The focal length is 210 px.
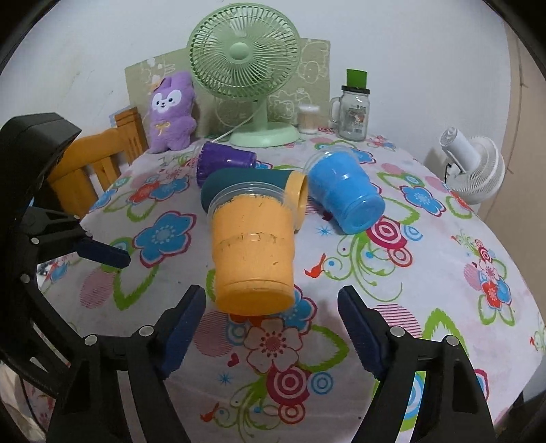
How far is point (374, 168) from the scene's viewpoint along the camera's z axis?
0.340 meters

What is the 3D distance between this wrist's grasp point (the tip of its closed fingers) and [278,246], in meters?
0.029

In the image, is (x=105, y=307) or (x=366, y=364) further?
(x=105, y=307)

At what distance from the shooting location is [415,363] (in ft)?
0.165

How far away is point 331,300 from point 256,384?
88 mm

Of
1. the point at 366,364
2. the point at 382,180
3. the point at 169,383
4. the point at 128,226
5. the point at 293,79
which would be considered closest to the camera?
the point at 366,364

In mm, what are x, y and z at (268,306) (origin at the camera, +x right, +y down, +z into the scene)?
(-2, 48, 133)

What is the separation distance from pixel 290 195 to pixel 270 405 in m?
0.169

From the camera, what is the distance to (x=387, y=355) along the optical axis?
0.199 feet

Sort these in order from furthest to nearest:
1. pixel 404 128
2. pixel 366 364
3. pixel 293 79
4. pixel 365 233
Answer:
1. pixel 404 128
2. pixel 293 79
3. pixel 365 233
4. pixel 366 364

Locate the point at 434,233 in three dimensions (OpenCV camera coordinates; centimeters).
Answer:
(20.8, 0.0, 20.9)

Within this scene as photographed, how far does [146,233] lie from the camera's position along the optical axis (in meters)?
0.235

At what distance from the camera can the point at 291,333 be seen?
0.142 m

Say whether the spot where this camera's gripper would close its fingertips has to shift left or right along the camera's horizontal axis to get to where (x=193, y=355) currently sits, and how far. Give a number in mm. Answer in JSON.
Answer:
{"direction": "left", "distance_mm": 58}

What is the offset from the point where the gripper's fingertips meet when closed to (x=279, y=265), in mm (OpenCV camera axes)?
(4, -17, 1)

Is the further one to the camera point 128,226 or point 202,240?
point 128,226

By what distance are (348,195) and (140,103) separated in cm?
64.5

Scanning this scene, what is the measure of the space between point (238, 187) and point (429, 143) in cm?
84.5

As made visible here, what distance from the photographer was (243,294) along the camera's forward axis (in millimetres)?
119

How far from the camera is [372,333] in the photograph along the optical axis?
0.072 metres

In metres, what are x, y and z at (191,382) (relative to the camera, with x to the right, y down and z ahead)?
(-0.056, 0.105, 0.112)

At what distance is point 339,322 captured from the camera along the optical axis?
0.476ft

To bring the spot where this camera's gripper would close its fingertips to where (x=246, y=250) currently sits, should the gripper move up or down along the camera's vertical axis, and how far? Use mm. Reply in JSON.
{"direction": "up", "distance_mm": 26}

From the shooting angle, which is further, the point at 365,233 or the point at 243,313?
the point at 365,233

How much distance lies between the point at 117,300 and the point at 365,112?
57.8 centimetres

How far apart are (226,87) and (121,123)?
0.375m

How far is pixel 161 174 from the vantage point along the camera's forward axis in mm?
369
